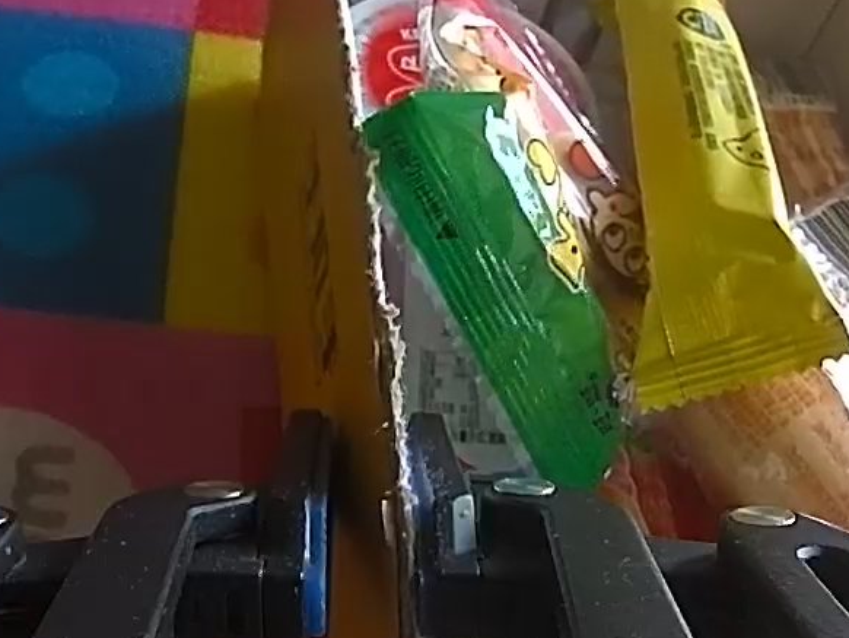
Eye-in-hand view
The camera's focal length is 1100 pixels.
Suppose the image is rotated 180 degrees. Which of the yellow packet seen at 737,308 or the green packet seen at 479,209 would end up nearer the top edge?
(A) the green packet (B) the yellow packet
(B)
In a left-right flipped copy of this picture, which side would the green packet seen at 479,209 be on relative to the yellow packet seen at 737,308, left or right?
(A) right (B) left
(A)
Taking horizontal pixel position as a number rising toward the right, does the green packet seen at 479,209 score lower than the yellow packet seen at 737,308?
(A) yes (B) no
(A)
